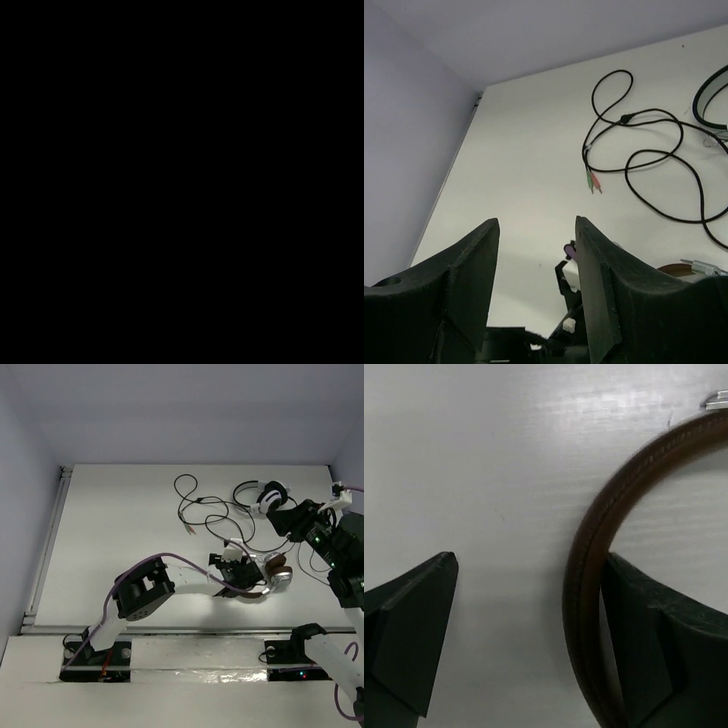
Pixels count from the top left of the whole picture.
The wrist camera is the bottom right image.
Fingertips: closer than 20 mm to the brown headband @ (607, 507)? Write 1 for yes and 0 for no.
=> 0
